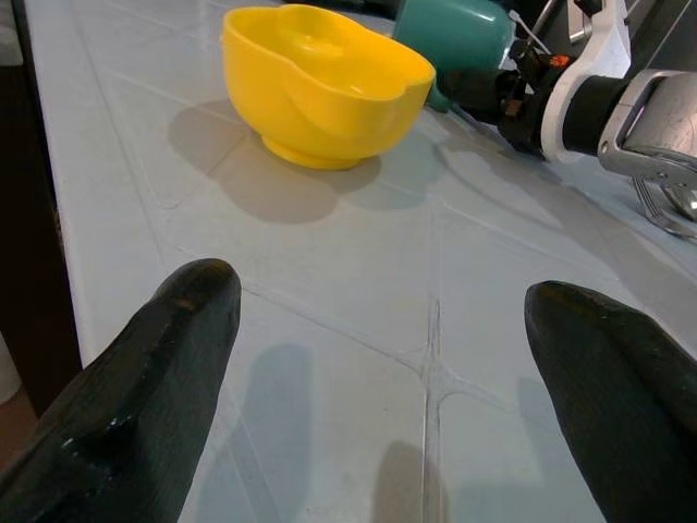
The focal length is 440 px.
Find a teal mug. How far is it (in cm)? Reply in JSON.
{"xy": [455, 33], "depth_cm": 34.1}
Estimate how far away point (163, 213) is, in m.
0.18
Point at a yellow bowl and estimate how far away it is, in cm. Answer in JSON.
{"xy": [330, 92], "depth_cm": 18.1}
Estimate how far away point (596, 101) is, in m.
0.26
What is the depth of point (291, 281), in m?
0.17
